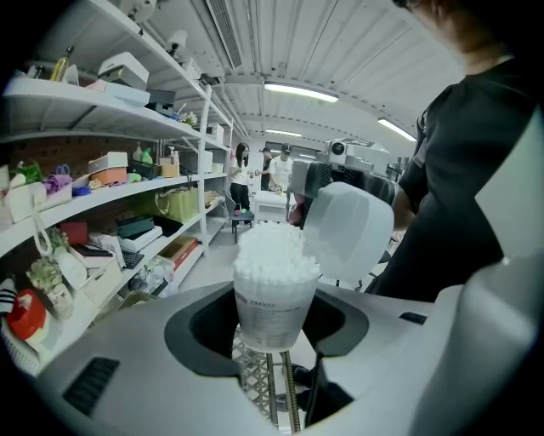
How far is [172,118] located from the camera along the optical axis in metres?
0.641

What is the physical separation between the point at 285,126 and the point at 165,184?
4.219m

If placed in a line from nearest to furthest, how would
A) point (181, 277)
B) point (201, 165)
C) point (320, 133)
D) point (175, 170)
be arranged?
point (175, 170) < point (181, 277) < point (201, 165) < point (320, 133)

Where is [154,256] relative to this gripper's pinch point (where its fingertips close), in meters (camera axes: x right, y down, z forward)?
(-0.744, 0.198, 0.540)

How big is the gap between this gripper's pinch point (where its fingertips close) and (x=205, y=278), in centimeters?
142.0

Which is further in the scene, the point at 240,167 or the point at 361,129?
the point at 361,129

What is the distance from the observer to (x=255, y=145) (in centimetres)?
482.7

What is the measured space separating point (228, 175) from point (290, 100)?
2244 mm

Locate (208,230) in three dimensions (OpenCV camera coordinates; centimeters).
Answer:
(-87.8, 18.3, 179.2)

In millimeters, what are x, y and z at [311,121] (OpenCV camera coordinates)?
(1286, -2867, 3178)

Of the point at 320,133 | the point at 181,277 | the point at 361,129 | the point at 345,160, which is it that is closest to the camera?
the point at 345,160

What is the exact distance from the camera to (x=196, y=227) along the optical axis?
1694 millimetres

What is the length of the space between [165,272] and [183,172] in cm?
83.3

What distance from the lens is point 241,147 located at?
76.06 inches

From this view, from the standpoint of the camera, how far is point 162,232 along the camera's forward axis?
0.797m

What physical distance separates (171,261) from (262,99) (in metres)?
3.405

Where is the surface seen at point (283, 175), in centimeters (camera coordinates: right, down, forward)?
(26.0, -71.6, 211.2)

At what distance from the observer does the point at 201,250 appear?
4.548 feet

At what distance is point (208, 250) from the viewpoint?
5.037 ft

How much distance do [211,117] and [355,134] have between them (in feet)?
13.998

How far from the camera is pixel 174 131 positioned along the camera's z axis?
769 millimetres

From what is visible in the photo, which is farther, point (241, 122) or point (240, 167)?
point (241, 122)

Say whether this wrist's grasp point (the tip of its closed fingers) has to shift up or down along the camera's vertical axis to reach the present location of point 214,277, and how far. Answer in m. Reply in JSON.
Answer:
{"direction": "down", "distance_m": 0.584}

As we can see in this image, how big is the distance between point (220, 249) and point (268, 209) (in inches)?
34.21

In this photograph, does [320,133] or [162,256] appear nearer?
[162,256]

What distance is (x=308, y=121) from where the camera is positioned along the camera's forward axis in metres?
3.217

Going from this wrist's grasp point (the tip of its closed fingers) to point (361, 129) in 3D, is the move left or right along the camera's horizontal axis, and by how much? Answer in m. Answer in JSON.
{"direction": "right", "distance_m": 2.712}
